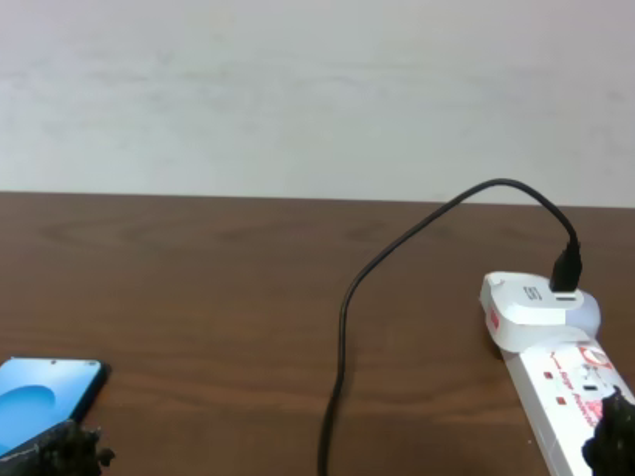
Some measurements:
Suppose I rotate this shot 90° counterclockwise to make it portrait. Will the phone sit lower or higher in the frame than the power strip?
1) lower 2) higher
1)
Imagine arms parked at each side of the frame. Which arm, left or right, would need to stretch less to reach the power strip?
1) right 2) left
1)
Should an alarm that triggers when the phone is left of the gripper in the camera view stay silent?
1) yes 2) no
2)
